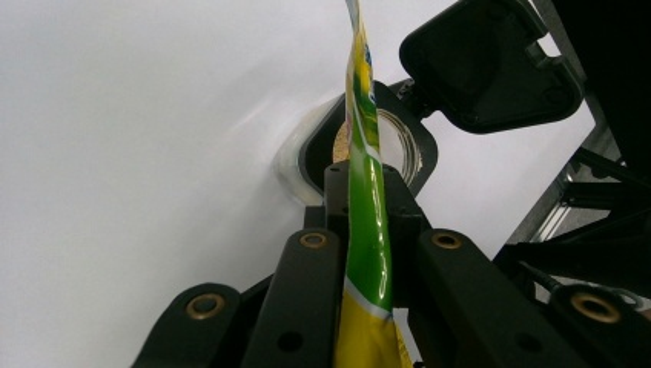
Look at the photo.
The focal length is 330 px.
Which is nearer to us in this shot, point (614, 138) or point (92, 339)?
point (92, 339)
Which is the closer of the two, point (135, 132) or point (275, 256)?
point (135, 132)
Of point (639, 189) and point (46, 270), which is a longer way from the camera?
point (639, 189)
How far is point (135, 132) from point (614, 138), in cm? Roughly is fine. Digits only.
158
